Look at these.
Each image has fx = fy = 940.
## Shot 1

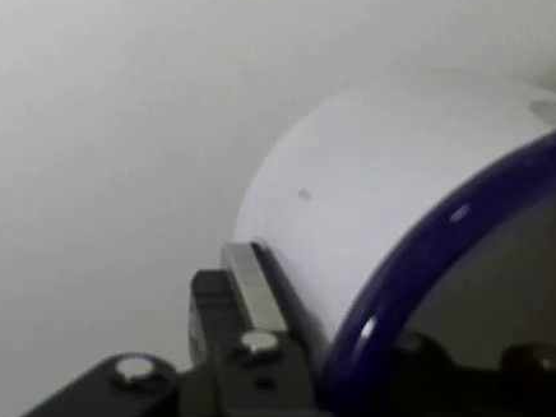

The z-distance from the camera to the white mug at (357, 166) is 0.16 meters.
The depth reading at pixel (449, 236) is 0.13 meters.
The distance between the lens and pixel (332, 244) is 0.15 meters.
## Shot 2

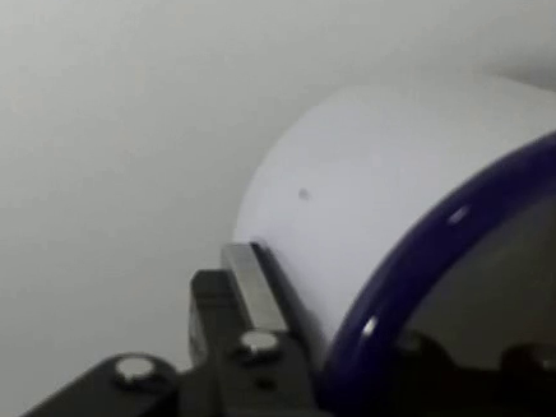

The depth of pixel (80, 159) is 0.23 meters.
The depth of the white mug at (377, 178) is 0.15 meters.
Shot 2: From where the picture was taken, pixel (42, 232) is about 0.23 meters away.
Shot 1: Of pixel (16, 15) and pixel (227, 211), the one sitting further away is pixel (227, 211).
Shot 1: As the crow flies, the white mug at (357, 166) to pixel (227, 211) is 0.12 meters.
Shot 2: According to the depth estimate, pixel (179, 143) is 0.23 meters from the camera.
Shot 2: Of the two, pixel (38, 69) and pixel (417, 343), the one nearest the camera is pixel (417, 343).
